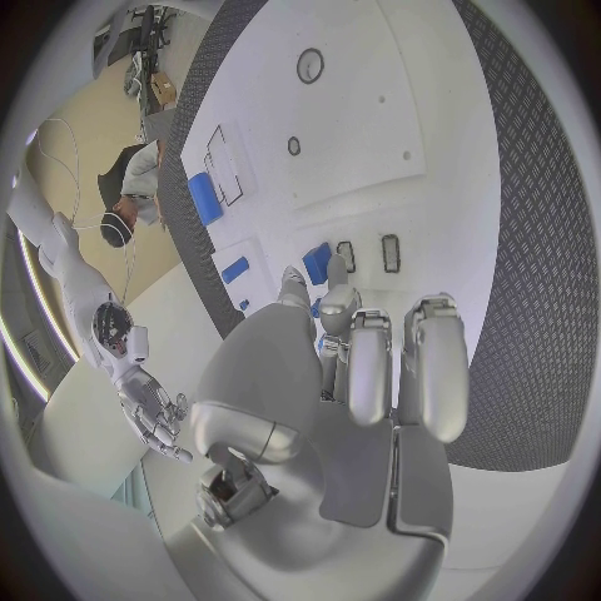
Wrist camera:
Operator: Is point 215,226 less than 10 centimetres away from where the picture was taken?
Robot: no
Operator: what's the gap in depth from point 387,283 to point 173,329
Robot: 100.7 centimetres
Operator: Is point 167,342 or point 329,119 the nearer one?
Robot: point 329,119
